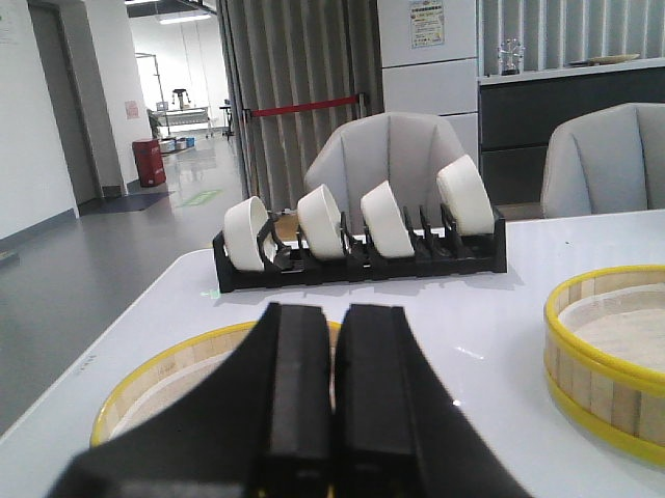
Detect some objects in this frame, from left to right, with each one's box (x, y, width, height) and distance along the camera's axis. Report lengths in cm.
1. round yellow-rimmed tray: [90, 322, 250, 124], 43.3 cm
2. black rack: [213, 204, 294, 89], 74.1 cm
3. white cup: [223, 196, 54, 76], 72.2 cm
4. white cup: [297, 184, 47, 76], 72.2 cm
5. beige chair: [304, 112, 160, 121], 157.0 cm
6. white cup: [361, 181, 54, 77], 70.1 cm
7. white cup: [436, 155, 59, 81], 69.8 cm
8. beige chair: [541, 103, 124, 115], 105.1 cm
9. round yellow-rimmed tray: [544, 265, 121, 200], 35.8 cm

